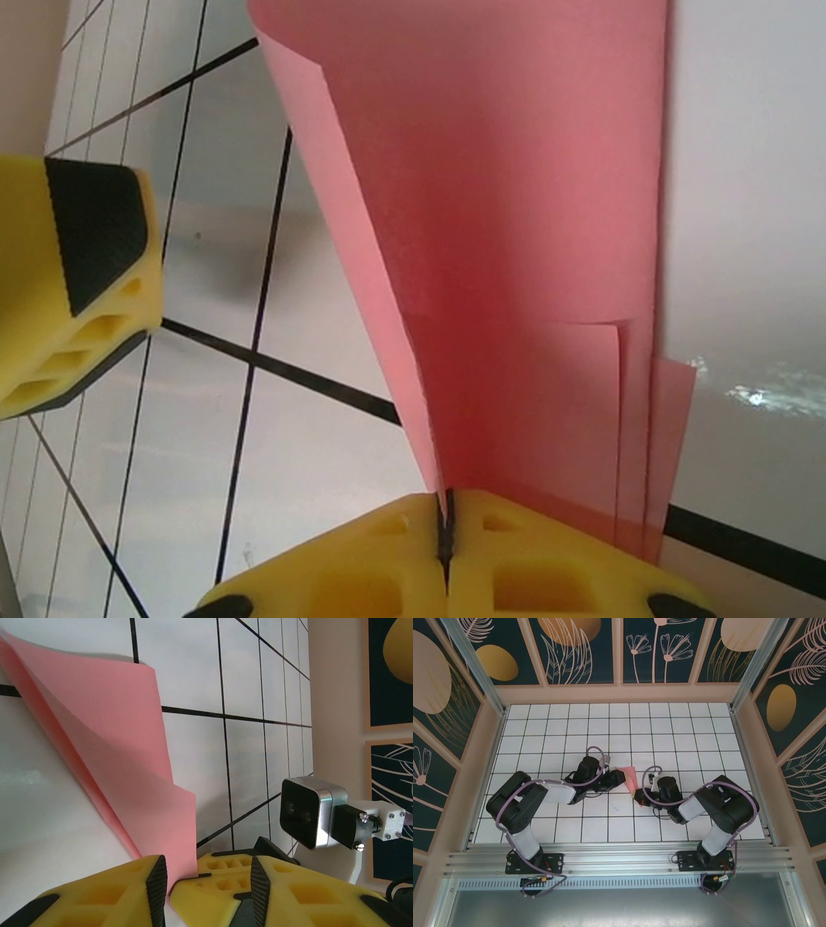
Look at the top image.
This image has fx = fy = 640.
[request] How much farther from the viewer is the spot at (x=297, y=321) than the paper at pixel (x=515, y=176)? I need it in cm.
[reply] about 6.0 centimeters
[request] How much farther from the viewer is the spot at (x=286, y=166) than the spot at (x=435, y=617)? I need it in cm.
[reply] about 11.7 centimeters
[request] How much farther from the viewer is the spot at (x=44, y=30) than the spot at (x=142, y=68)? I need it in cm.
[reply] about 27.8 centimeters
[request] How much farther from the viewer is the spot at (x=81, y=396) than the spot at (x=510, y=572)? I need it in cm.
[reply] about 27.0 centimeters
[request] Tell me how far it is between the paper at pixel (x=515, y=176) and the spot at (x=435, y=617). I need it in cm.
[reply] about 6.7 centimeters
